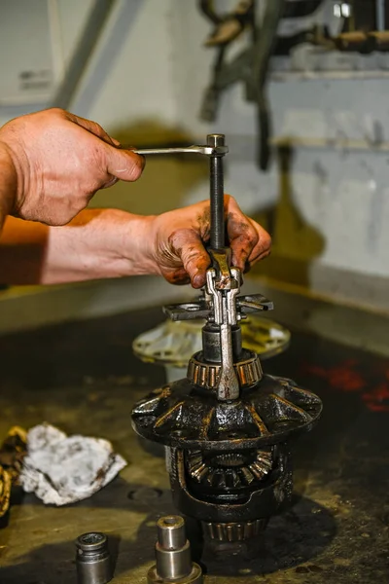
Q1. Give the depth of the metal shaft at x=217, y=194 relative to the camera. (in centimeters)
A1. The z-distance from the camera to the metal shaft at x=217, y=194 is 106.4 centimeters.

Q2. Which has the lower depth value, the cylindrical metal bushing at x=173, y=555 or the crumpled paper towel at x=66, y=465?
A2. In this photo, of the cylindrical metal bushing at x=173, y=555 and the crumpled paper towel at x=66, y=465, the one closer to the camera is the cylindrical metal bushing.

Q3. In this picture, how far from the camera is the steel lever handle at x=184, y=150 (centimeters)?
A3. The distance from the camera to the steel lever handle at x=184, y=150 is 106.1 centimeters.

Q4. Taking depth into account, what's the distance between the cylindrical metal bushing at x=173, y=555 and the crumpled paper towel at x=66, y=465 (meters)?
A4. Straight-line distance, the cylindrical metal bushing at x=173, y=555 to the crumpled paper towel at x=66, y=465: 0.270 meters.

